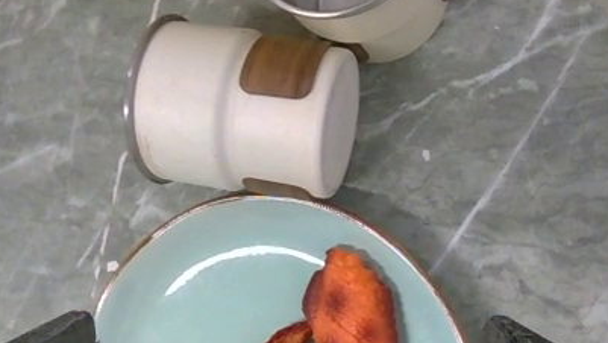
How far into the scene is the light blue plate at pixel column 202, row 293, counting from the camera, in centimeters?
The camera is 33.1cm from the light blue plate at pixel column 202, row 293.
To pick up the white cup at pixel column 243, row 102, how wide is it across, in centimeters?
6.9cm, roughly.
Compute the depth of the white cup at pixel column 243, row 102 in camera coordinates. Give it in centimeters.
The white cup at pixel column 243, row 102 sits about 26.4cm away.
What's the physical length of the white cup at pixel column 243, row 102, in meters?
Looks like 0.098m.
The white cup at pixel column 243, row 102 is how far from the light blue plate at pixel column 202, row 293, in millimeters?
approx 109mm
